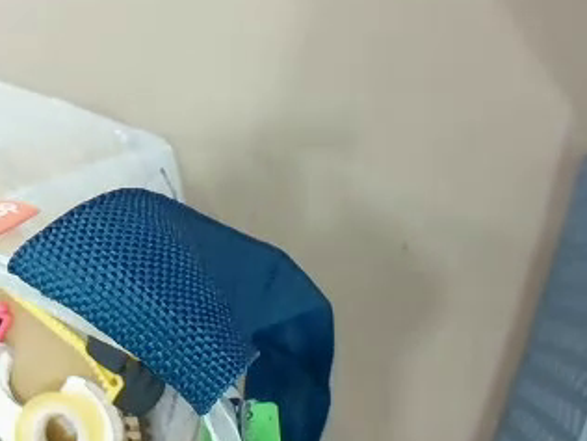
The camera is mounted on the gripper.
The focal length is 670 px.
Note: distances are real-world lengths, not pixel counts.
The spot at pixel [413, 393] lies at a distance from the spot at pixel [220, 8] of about 24.0 centimeters.
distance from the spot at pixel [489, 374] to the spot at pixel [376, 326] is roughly 7.2 centimeters
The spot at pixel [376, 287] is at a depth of 36.6 centimeters.
